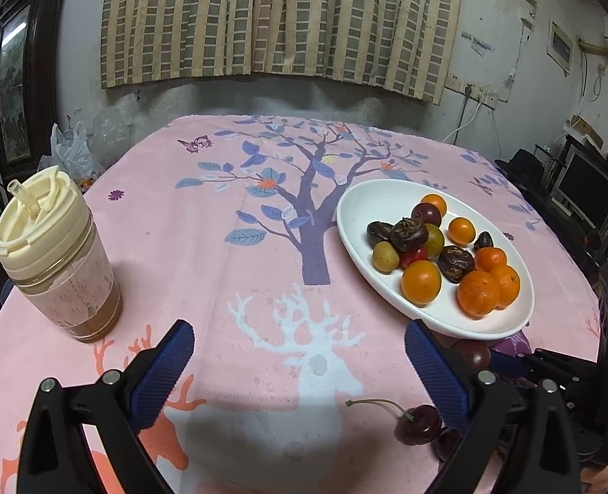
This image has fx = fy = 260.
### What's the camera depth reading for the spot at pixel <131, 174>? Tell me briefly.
From the viewpoint of this photo, the spot at pixel <131, 174> is 328 millimeters away.

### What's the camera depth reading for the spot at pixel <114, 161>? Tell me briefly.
From the viewpoint of this photo, the spot at pixel <114, 161> is 827 millimeters away.

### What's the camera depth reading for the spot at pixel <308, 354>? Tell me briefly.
From the viewpoint of this photo, the spot at pixel <308, 354> is 181 millimeters away.

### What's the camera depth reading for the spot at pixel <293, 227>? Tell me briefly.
From the viewpoint of this photo, the spot at pixel <293, 227> is 285 millimeters away.

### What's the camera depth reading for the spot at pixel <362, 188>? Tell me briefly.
From the viewpoint of this photo, the spot at pixel <362, 188> is 314 millimeters away.

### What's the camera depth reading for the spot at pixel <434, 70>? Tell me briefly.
From the viewpoint of this photo, the spot at pixel <434, 70> is 748 millimeters away.

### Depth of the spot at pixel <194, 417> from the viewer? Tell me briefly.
In this image, the depth of the spot at pixel <194, 417> is roughly 131 millimeters.

